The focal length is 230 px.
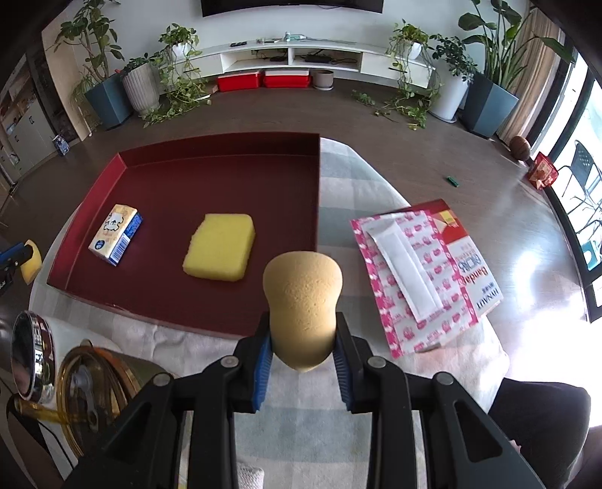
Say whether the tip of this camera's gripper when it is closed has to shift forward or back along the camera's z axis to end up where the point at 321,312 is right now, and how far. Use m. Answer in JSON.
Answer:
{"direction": "back", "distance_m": 0.030}

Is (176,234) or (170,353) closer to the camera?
(170,353)

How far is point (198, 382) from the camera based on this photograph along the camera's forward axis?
0.207 feet

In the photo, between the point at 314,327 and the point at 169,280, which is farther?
the point at 169,280

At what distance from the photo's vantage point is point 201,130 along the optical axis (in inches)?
45.30

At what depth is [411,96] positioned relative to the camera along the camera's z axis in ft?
4.323

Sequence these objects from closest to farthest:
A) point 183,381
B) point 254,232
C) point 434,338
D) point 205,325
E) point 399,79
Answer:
point 183,381 < point 434,338 < point 205,325 < point 254,232 < point 399,79

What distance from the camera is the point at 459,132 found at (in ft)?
4.136

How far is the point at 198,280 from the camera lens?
0.216 m

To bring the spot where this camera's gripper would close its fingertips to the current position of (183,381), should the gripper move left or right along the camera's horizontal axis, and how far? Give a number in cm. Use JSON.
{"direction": "left", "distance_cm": 4.5}

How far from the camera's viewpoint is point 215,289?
0.213m

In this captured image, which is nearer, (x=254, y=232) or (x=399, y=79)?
(x=254, y=232)

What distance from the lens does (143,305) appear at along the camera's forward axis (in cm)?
20.1

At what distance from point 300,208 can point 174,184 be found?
188mm

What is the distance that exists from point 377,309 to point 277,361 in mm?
103

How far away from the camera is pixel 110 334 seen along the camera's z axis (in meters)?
0.183

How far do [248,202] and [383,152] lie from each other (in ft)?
3.425

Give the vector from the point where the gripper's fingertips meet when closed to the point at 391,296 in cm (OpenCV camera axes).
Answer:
(6.8, -1.0, 3.7)

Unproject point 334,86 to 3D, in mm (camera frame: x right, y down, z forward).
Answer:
(260, -1411, 1457)

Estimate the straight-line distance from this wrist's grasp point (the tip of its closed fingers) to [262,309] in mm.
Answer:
85

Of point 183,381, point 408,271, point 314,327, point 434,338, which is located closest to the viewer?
point 183,381

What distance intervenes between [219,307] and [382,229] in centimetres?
16.3

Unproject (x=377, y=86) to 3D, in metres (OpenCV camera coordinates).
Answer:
(0.655, -1.521, 1.508)

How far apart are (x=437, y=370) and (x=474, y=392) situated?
62mm

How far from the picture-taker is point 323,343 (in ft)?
0.322

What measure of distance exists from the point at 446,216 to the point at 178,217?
0.309m

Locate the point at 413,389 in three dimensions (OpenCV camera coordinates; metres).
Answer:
(0.040, 0.046, 0.066)
